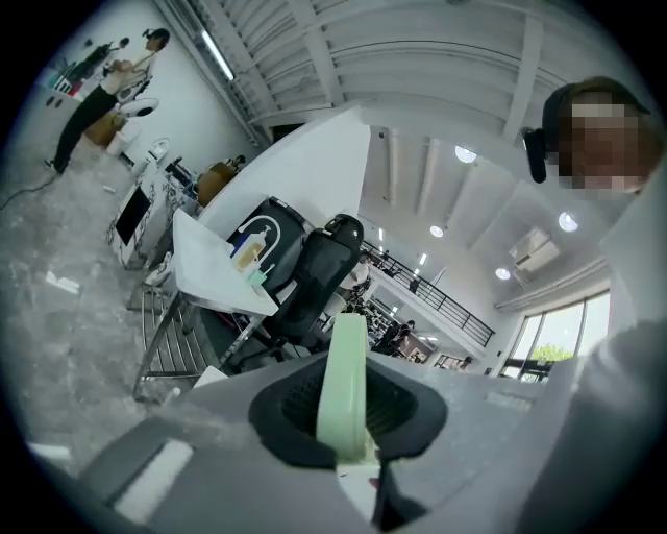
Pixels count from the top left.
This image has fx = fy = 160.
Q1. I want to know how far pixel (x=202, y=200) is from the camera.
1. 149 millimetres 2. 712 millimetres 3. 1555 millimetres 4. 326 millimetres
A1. 3. 1555 millimetres

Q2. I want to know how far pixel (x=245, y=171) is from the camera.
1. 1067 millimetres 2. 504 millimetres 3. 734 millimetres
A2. 1. 1067 millimetres

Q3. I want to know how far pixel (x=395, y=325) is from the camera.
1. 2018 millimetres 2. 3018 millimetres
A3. 2. 3018 millimetres

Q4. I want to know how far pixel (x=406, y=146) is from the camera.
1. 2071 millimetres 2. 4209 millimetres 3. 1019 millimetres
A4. 2. 4209 millimetres

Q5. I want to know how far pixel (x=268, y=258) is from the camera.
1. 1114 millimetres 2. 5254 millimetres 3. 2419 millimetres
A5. 1. 1114 millimetres

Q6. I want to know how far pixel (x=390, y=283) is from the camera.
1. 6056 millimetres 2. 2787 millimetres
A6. 1. 6056 millimetres

